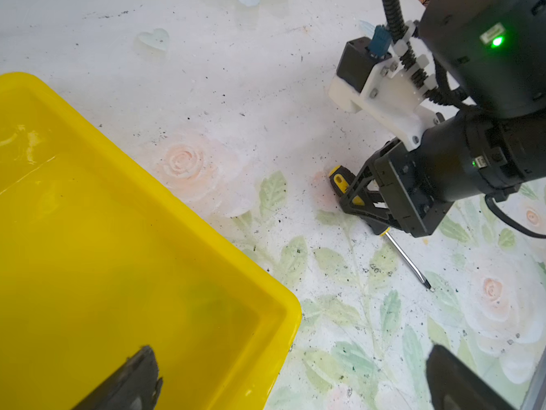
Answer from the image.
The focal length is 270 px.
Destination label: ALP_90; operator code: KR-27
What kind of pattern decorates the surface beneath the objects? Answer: A floral pattern with leaves
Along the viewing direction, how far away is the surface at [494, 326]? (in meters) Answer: Close to 0.280 m.
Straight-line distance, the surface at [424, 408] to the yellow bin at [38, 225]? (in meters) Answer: 0.348 m or so.
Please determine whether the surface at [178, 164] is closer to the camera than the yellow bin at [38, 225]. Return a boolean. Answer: False
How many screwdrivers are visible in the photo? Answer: One screwdriver
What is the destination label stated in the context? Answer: The destination label is ALP_90.
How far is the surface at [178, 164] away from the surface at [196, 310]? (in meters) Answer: I get 0.129 m.
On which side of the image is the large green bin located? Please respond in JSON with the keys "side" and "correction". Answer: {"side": "left", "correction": "The large bin is yellow, not green."}
